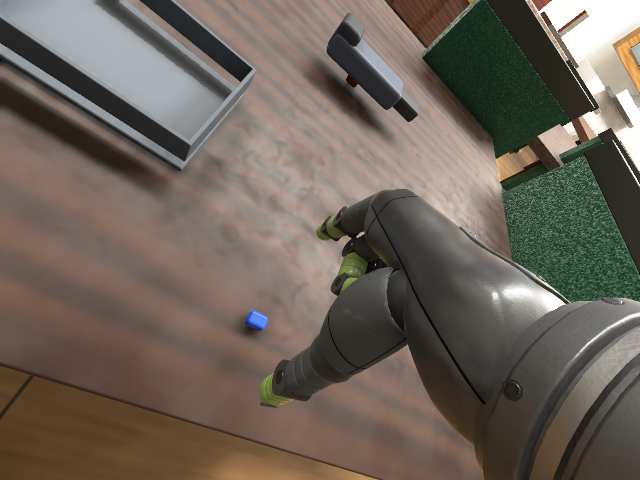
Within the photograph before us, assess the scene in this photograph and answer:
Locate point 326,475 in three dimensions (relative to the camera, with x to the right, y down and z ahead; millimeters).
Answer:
(22, 785, 939)

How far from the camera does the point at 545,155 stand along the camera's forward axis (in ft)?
4.52

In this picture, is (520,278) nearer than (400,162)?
Yes

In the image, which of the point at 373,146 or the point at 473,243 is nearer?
the point at 473,243

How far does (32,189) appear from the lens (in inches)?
6.99

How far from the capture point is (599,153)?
0.61m

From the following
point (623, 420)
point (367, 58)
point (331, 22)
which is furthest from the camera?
point (331, 22)

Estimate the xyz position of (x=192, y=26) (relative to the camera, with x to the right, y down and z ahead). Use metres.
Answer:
(-0.119, -0.200, 0.264)

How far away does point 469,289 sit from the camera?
74 millimetres

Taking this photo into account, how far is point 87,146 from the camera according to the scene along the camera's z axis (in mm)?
205

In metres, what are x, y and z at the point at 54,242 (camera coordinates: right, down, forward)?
(-0.164, 0.002, 0.174)

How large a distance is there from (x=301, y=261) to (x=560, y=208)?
25.46 inches

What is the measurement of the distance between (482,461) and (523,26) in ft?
2.92

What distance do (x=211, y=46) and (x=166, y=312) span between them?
0.823 feet

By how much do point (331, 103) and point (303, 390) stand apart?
0.39 meters

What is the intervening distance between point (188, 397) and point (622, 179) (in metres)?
0.80

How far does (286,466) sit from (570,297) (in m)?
0.90

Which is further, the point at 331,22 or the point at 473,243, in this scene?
the point at 331,22

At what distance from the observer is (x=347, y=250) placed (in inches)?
7.38

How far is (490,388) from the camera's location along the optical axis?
0.06 metres

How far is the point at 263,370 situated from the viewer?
21.9cm

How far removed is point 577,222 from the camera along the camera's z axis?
0.57 metres

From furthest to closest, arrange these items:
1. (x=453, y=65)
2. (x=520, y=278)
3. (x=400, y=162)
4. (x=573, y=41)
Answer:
1. (x=573, y=41)
2. (x=453, y=65)
3. (x=400, y=162)
4. (x=520, y=278)
